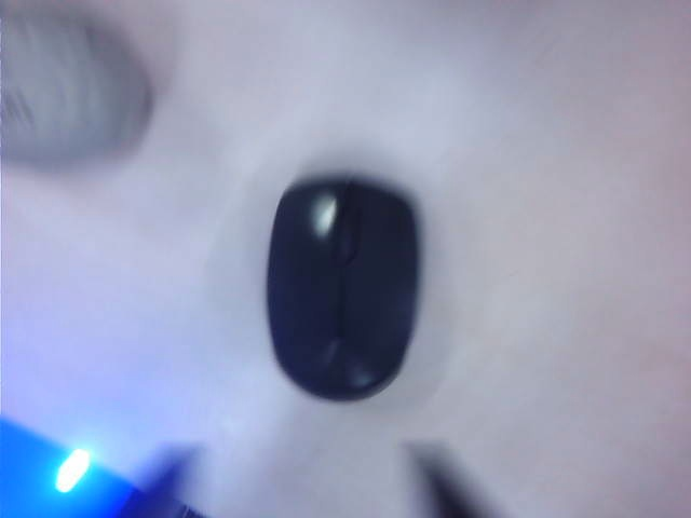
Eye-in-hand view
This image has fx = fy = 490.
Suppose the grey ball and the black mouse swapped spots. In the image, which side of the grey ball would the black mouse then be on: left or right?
left
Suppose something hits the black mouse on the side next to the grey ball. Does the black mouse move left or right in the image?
right
